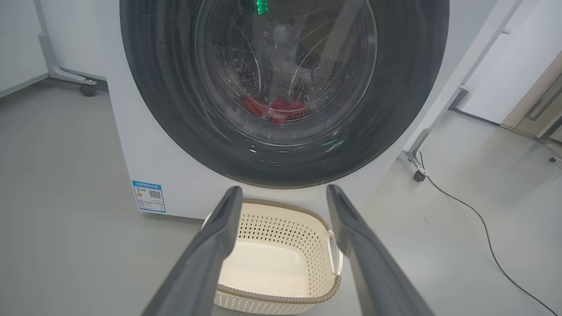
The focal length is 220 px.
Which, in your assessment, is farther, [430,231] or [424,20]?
[430,231]

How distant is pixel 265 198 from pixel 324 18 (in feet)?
1.258

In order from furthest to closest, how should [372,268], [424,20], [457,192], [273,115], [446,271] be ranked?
1. [457,192]
2. [446,271]
3. [273,115]
4. [424,20]
5. [372,268]

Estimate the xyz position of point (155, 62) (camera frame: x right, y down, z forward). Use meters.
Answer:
(-0.179, -0.134, 0.307)

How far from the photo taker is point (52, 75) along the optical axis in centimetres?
85.1

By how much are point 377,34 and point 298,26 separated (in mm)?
128

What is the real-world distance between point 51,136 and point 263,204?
0.776 meters

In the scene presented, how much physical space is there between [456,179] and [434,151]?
30.0 centimetres

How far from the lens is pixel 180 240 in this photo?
1.729 ft

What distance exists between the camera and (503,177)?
4.706ft

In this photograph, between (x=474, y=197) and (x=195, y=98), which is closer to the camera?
(x=195, y=98)

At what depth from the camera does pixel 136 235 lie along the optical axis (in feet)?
1.680

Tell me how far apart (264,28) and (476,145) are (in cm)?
232.3

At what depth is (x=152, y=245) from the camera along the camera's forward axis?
50.2 centimetres

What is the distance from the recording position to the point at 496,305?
602mm

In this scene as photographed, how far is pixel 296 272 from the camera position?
531 mm

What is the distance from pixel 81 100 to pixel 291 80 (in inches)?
39.11

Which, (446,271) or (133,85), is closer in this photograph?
(133,85)

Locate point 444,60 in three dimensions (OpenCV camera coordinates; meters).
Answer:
(0.270, -0.156, 0.339)

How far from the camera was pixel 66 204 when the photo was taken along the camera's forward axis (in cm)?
52.7

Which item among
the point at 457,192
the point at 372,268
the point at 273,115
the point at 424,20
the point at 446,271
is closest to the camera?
the point at 372,268

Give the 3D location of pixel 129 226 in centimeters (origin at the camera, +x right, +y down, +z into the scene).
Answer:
(-36.8, 17.5, 52.4)

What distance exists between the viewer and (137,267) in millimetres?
457
